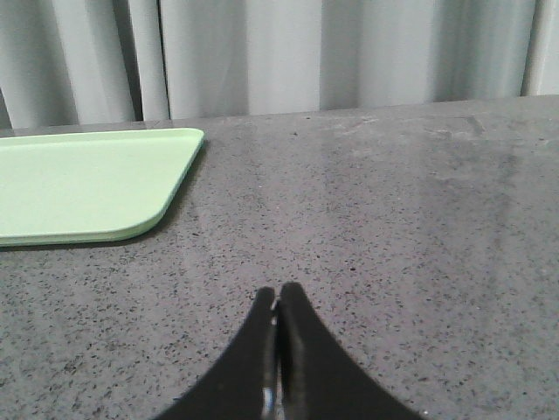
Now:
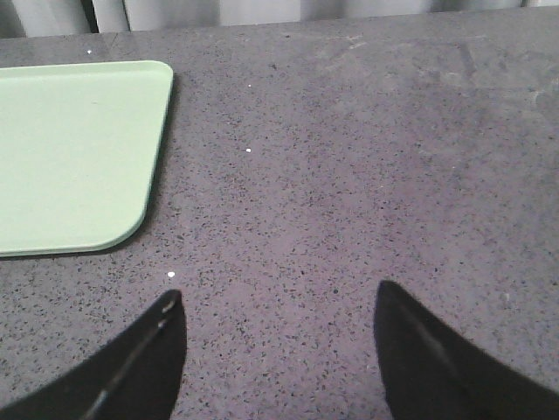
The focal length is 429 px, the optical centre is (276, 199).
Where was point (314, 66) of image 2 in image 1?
[332, 132]
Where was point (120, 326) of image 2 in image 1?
[122, 295]
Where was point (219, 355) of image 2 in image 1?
[225, 316]
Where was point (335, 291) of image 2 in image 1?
[353, 269]
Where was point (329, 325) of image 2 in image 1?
[346, 293]
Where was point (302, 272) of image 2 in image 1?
[318, 256]
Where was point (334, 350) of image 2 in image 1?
[352, 312]
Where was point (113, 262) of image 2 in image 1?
[126, 251]
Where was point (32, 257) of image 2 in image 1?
[48, 248]
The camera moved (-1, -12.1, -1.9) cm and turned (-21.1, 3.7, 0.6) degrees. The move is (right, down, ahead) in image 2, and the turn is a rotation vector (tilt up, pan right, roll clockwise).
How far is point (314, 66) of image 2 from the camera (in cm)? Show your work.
Same point in image 1: (332, 132)
Lens distortion: small
Without the rotation = (332, 132) rotated by (21.1, -3.7, -0.6) degrees = (308, -48)
Shift in y = -48 − 66 = -114 px
Pixels from centre = -48 − 199 = -247 px
Depth = (focal length × move down − pixels from centre × move ahead) / shift = (429 × (-12.1) − (-247) × (-1.9)) / (-114) = (-5190.9 − 469.3) / (-114) = -5660.2 / (-114) = 49.7 cm
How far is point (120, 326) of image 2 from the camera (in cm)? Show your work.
Same point in image 1: (122, 295)
Lens distortion: small
Without the rotation = (122, 295) rotated by (21.1, -3.7, -0.6) degrees = (92, 137)
Shift in y = 137 − 326 = -189 px
Pixels from centre = 137 − 199 = -62 px
Depth = (focal length × move down − pixels from centre × move ahead) / shift = (429 × (-12.1) − (-62) × (-1.9)) / (-189) = (-5190.9 − 117.8) / (-189) = -5308.7 / (-189) = 28.1 cm
